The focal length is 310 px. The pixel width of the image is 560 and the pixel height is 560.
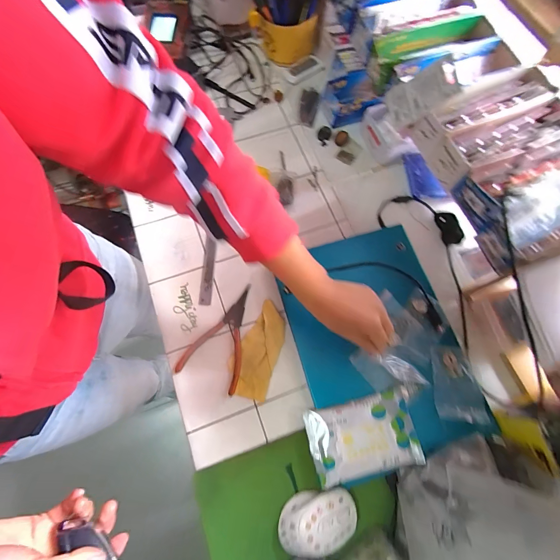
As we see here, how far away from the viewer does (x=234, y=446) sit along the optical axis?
44.3 cm

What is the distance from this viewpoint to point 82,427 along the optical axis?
18.54 inches

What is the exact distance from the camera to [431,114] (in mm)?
432

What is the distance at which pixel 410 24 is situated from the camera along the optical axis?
1.652 feet

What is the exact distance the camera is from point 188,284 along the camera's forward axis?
52.1cm

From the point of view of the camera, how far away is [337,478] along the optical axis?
1.334 ft

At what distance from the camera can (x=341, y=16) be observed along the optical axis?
55.8 centimetres

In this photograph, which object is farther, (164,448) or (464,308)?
(164,448)

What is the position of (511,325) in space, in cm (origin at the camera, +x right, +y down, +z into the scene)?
(31.1, 6.1, 41.8)

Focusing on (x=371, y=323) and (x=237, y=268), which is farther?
(x=237, y=268)

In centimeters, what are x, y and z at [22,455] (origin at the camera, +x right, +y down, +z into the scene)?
(-33.5, 22.8, 40.6)

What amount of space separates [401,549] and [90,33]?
571 mm

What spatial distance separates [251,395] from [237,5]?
713 mm

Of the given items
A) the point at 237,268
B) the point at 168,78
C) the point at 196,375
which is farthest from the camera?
the point at 237,268

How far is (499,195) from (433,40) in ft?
0.998

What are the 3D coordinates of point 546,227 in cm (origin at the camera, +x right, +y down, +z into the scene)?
(33.1, -6.5, 38.7)

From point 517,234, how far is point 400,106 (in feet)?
0.805

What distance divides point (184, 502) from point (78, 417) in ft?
2.584

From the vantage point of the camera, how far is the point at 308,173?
592 millimetres

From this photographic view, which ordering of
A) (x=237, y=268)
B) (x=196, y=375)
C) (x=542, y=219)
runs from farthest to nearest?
(x=237, y=268) → (x=196, y=375) → (x=542, y=219)

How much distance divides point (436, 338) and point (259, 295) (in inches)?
10.99

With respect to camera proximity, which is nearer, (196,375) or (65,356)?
(65,356)

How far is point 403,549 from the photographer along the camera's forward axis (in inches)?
15.11
